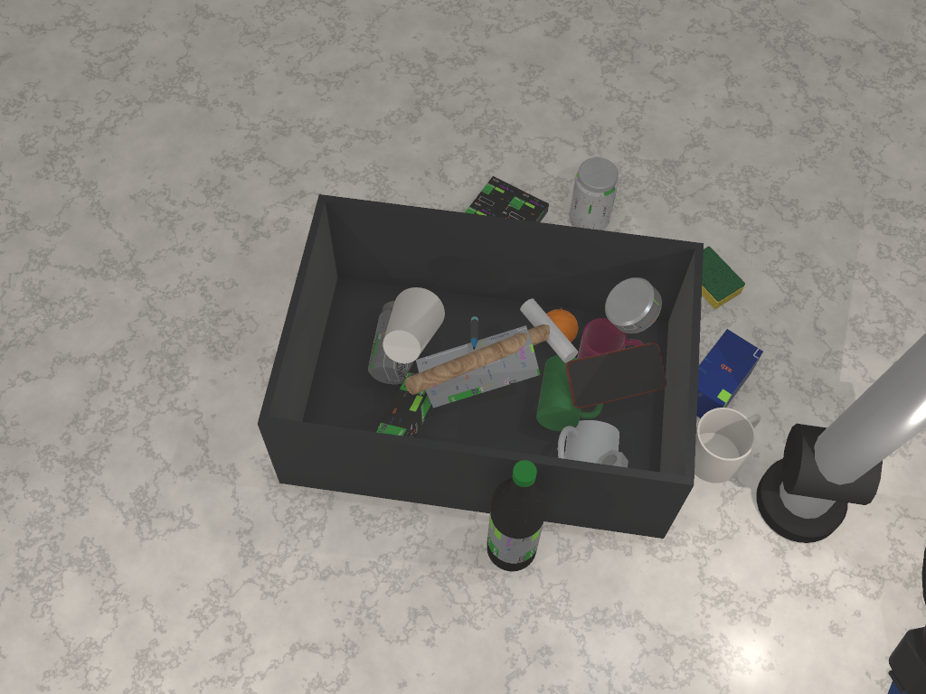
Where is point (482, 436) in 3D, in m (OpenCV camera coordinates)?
(0.031, 0.144, 1.658)

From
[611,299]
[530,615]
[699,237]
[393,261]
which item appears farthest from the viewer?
[699,237]

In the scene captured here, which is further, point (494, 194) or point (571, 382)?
point (494, 194)

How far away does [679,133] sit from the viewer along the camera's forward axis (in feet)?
6.487

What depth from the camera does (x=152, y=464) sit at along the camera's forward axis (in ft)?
5.346

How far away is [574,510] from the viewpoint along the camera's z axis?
153.3 centimetres

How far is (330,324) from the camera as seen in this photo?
5.760 feet

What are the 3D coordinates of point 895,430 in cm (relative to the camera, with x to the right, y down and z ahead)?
(51.0, 9.9, 122.1)

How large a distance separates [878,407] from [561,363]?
518mm

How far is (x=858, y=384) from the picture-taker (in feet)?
5.637

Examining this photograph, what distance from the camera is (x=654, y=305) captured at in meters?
1.584

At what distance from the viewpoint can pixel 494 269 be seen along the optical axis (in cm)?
171.0

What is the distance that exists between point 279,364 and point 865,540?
0.926m

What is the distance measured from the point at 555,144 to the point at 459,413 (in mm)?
595

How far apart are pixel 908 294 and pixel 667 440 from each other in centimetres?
56.0

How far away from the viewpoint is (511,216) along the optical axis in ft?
6.059

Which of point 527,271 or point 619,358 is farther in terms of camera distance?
point 527,271
